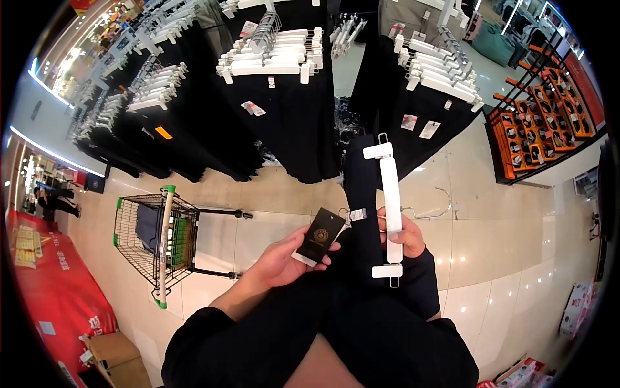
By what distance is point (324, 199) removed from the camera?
164.3cm

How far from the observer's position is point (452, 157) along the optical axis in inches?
58.44

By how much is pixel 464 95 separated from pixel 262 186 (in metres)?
1.546

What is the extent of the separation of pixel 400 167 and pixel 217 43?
3.656 ft

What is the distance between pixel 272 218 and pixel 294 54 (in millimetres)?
1346

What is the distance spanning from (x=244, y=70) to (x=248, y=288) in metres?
0.559

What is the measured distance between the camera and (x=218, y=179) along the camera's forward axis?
5.529ft

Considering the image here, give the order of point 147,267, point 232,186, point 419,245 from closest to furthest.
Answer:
point 419,245
point 147,267
point 232,186

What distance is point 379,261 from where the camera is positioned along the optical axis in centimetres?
35.3

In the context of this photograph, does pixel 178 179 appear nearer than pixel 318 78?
No

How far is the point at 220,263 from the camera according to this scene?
4.977 feet

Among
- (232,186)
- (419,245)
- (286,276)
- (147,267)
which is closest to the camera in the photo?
(419,245)

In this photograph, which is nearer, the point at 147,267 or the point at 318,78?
the point at 318,78

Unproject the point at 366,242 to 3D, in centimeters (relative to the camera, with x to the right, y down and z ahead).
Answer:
(10.1, 9.5, 34.5)

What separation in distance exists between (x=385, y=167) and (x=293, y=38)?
0.507m

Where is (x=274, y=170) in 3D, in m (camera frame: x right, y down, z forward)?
(-0.310, -0.167, 1.634)

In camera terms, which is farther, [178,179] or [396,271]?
[178,179]

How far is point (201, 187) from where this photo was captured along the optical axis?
1.698 m

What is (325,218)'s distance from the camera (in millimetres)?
338

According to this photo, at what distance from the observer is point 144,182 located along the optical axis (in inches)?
67.42

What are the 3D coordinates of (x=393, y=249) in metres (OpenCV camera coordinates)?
(0.155, 0.111, 0.341)

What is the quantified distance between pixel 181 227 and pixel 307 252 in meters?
0.945

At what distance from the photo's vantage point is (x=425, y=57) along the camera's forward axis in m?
0.429
